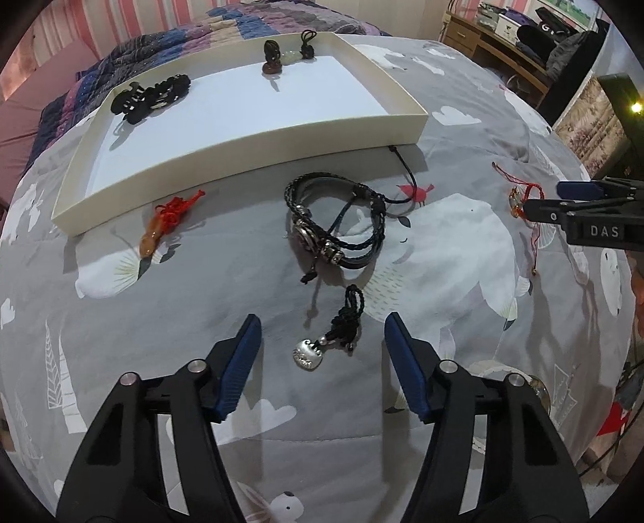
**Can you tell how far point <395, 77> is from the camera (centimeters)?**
Point <395, 77> sits about 25 cm away.

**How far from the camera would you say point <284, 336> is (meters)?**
0.13 m or so.

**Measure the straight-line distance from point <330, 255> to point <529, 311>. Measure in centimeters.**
It comes to 16 cm.

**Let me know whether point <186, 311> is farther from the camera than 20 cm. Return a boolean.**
false

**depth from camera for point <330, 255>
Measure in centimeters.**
Looks like 13 cm.

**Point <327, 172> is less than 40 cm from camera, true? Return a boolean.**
true

